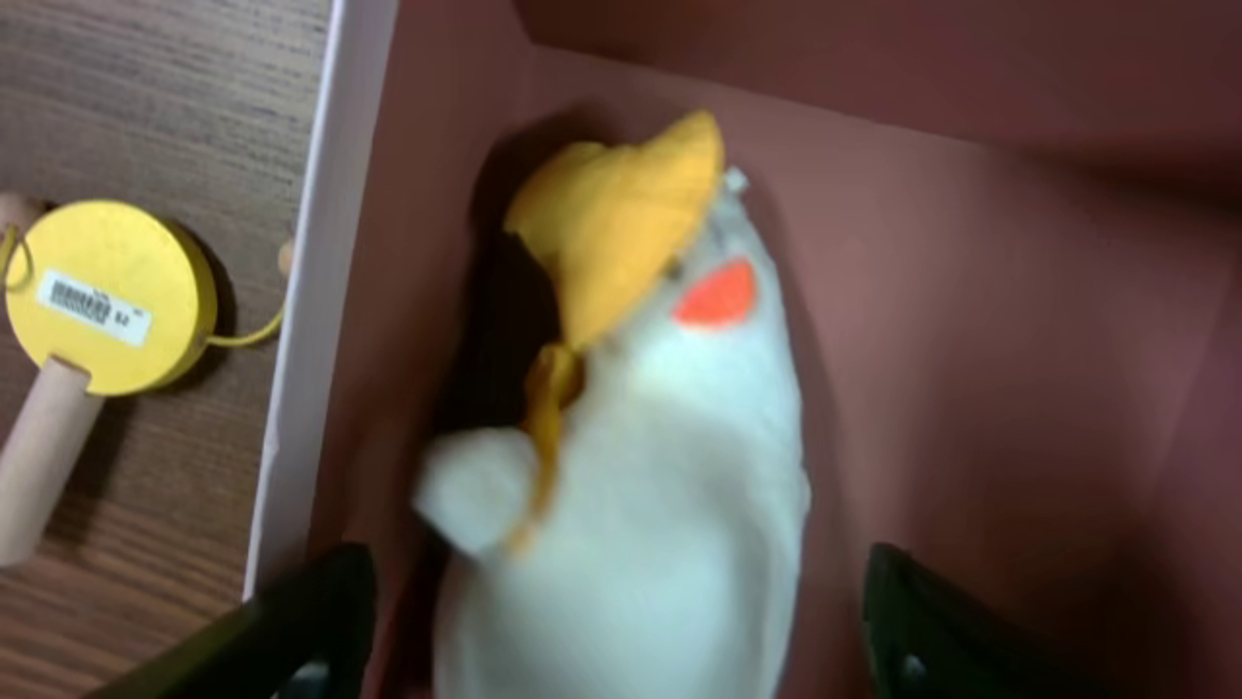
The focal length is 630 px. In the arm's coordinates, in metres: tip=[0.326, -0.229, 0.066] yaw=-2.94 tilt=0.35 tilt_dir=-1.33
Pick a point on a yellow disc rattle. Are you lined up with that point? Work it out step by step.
Yellow disc rattle: pixel (109, 288)
Where the gripper would land: (617, 550)
Offset right in the image ≈ -0.132 m
Offset up in the image ≈ 0.041 m
Image right, in the arm's axes = (cos(yaw), sin(yaw)) = (cos(-2.94), sin(-2.94)) = (-0.980, -0.200)
Image up, in the arm's axes = (-sin(yaw), cos(yaw)) = (0.200, -0.980)
Move = offset right × image right + offset up × image up = -0.132 × (-0.980, -0.200) + 0.041 × (0.200, -0.980) = (0.138, -0.014) m
New position = tip + move = (0.326, -0.229) + (0.138, -0.014) = (0.464, -0.243) m
Length of the move = √(0.138² + (-0.014)²) = 0.139 m
Lined up (within 0.02 m)? 0.139 ≥ 0.02, so no
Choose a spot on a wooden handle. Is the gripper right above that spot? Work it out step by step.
Wooden handle: pixel (59, 416)
Where the gripper would land: (617, 550)
Offset right in the image ≈ -0.145 m
Offset up in the image ≈ 0.007 m
Image right, in the arm's axes = (cos(yaw), sin(yaw)) = (cos(-2.94), sin(-2.94)) = (-0.980, -0.200)
Image up, in the arm's axes = (-sin(yaw), cos(yaw)) = (0.200, -0.980)
Move = offset right × image right + offset up × image up = -0.145 × (-0.980, -0.200) + 0.007 × (0.200, -0.980) = (0.143, 0.022) m
New position = tip + move = (0.326, -0.229) + (0.143, 0.022) = (0.469, -0.207) m
Length of the move = √(0.143² + 0.022²) = 0.145 m
Lined up (within 0.02 m)? 0.145 ≥ 0.02, so no
